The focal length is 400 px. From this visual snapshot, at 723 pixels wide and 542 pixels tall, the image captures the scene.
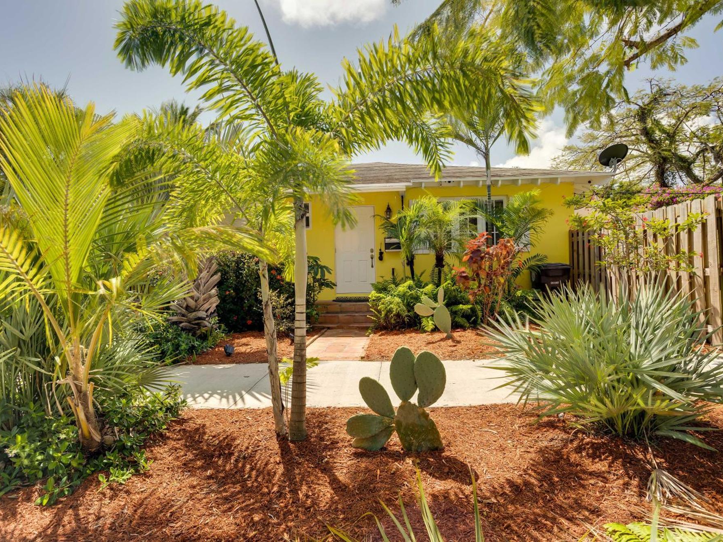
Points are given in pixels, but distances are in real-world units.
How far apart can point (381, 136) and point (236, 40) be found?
125 cm

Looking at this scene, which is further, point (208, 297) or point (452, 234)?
point (452, 234)

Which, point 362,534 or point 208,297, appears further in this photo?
point 208,297

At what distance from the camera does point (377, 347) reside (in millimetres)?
6738

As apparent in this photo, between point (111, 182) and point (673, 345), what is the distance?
174 inches

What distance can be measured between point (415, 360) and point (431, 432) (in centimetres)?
53

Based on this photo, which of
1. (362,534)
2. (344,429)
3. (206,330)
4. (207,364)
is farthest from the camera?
(206,330)

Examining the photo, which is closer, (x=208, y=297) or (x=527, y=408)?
(x=527, y=408)

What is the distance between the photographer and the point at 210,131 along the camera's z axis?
3.86 metres

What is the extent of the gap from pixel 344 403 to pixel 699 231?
5548 millimetres

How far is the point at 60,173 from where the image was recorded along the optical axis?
7.59 feet

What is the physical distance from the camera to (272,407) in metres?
3.80

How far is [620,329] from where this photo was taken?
2975mm

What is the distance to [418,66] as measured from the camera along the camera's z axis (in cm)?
295

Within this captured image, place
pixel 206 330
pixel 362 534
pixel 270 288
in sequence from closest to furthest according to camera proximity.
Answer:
1. pixel 362 534
2. pixel 206 330
3. pixel 270 288

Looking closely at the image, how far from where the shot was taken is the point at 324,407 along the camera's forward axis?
4.08 m

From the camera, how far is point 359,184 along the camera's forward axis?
1046 centimetres

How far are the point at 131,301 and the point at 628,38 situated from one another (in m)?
6.91

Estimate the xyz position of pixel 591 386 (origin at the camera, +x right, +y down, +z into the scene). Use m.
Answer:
(1.61, 0.81, 2.84)

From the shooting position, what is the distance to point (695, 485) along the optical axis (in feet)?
7.98

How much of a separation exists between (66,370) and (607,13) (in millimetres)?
5772

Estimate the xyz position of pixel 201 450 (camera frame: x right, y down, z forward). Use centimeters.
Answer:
(-126, 141, 312)

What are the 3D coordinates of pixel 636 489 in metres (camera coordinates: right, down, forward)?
(1.64, 1.30, 2.42)
